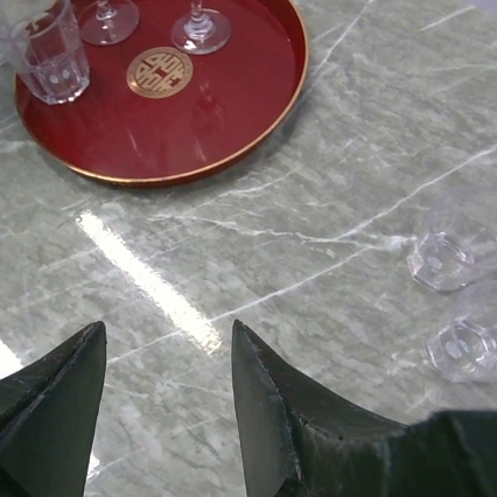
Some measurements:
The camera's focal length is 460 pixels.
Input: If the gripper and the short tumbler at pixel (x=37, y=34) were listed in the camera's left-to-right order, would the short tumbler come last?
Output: No.
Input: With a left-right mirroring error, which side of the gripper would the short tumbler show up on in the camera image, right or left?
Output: Right.
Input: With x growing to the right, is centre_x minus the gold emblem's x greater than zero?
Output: Yes.
